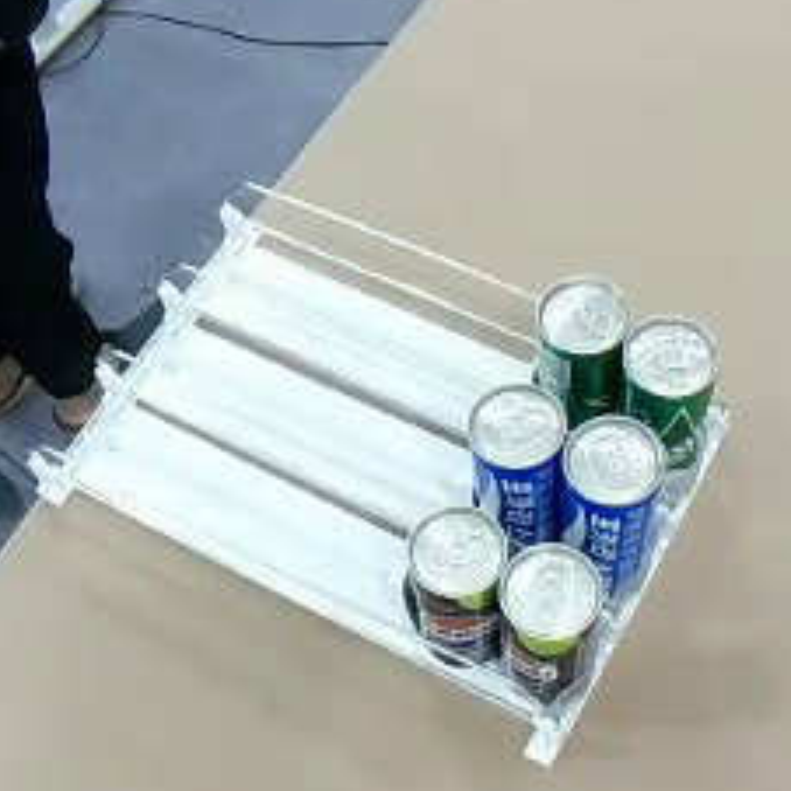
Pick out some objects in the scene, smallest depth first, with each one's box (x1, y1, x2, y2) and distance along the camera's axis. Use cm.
- blue soda can: [564, 416, 665, 602]; 63.0 cm
- blue soda can: [469, 385, 567, 550]; 64.5 cm
- green soda can: [623, 315, 718, 469]; 65.6 cm
- green soda can: [536, 276, 630, 427]; 67.3 cm
- white rack: [28, 189, 728, 766]; 82.3 cm

